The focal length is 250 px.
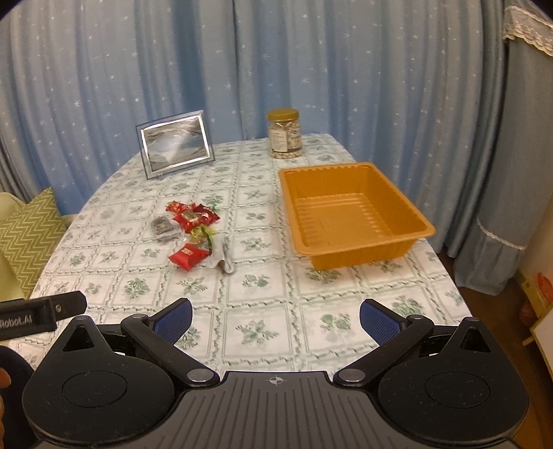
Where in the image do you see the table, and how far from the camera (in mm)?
(432, 276), 347 mm

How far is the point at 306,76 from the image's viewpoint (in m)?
0.82

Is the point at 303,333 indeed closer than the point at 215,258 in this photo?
Yes

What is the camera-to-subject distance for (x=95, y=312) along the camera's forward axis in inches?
13.34

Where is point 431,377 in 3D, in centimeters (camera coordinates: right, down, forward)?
(3.9, 3.5, 5.0)

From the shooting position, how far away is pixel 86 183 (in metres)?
1.01

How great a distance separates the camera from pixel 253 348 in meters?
0.29

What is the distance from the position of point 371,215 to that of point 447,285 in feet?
0.71

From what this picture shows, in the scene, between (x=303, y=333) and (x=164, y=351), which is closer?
(x=164, y=351)

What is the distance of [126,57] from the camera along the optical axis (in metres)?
0.68

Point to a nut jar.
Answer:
[284, 134]

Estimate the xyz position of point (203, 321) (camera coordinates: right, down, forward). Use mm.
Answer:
(-98, 111, 330)

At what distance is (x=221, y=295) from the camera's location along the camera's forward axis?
1.196ft

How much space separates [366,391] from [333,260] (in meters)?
0.32

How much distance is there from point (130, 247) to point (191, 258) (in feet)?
0.56

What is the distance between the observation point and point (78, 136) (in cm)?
82.9

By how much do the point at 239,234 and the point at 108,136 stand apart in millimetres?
889

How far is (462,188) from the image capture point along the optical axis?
1.13 m

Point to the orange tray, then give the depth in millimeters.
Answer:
(353, 211), 506 millimeters
